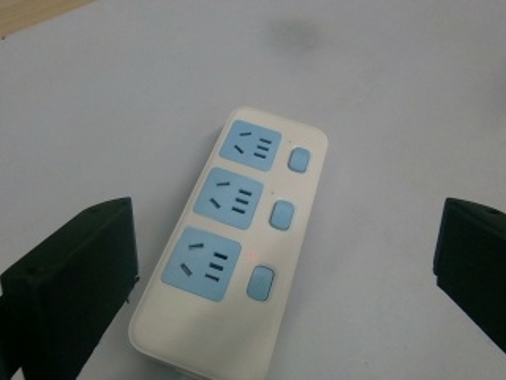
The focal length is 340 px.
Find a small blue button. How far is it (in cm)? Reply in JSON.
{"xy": [260, 284], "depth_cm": 18.1}
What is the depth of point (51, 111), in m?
0.260
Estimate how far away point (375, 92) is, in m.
0.304
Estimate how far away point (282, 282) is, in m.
0.183
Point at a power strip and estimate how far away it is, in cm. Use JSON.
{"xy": [204, 328], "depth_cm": 16.7}
